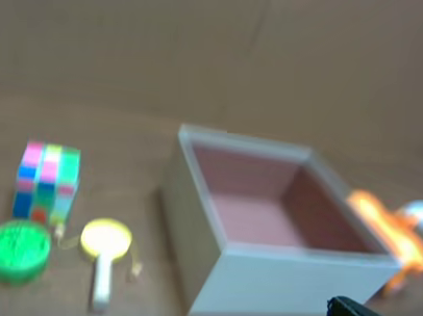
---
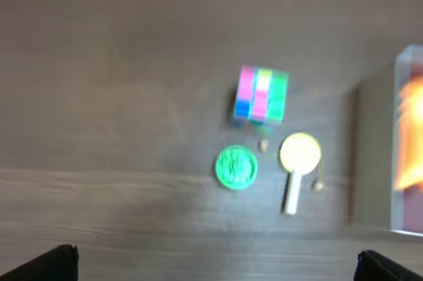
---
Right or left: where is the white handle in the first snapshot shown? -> Left.
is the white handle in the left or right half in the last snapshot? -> Right.
